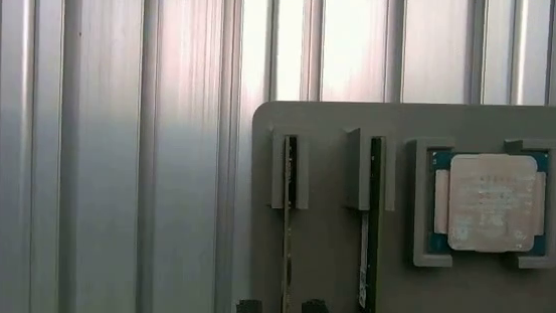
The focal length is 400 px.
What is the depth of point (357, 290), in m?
0.187
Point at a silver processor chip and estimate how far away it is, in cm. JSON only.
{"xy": [491, 201], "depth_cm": 17.3}
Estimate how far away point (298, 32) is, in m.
0.195
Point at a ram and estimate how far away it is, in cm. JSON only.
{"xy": [287, 236], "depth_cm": 16.8}
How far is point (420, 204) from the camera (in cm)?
17.7
